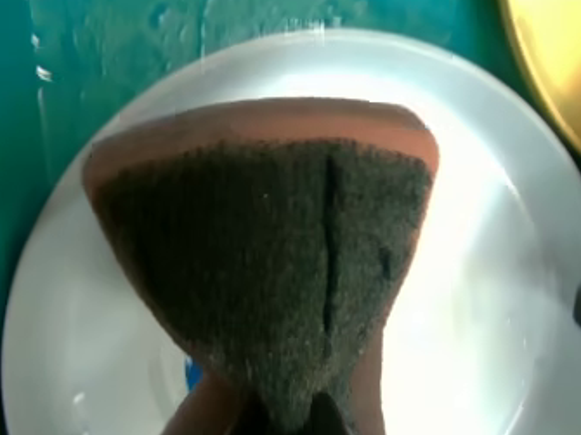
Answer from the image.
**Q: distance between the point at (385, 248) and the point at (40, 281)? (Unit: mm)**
109 millimeters

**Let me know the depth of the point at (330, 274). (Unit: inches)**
3.5 inches

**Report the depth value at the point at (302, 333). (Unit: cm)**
8.6 centimeters

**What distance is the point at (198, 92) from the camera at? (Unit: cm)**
15.9 centimeters

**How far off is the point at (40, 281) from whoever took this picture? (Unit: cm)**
15.8 centimeters

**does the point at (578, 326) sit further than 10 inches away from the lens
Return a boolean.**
false

